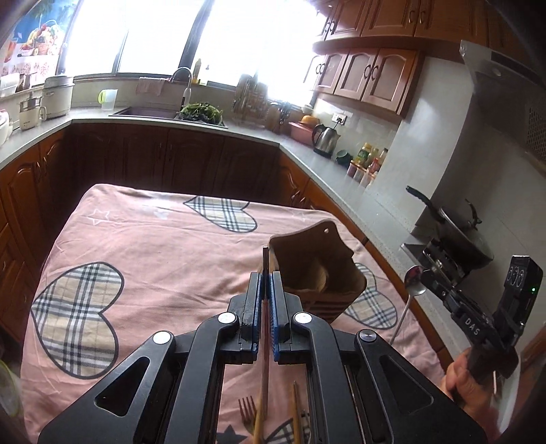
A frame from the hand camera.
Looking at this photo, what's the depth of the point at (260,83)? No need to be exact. Roughly 1.4 metres.
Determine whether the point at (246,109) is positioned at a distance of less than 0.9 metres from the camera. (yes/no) no
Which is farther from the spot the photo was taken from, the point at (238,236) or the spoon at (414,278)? The point at (238,236).
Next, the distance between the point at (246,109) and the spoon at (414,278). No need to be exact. approx 1.6 metres
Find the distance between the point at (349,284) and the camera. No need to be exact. It's 0.3 metres away.
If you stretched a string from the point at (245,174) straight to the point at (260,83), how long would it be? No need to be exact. It's about 0.8 metres.
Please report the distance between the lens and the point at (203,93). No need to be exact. Close to 1.4 metres.
